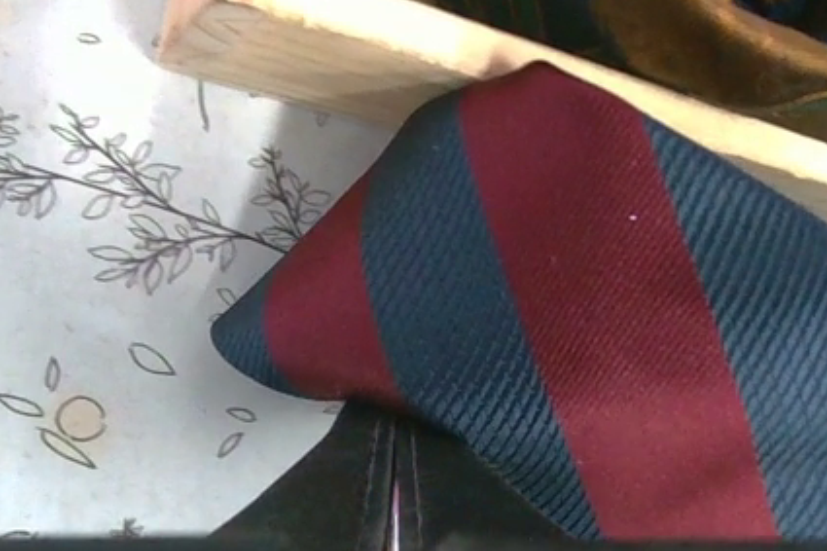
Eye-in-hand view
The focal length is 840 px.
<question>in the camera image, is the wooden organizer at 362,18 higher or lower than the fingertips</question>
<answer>higher</answer>
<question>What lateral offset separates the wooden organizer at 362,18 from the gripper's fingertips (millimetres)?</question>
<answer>4 millimeters left</answer>
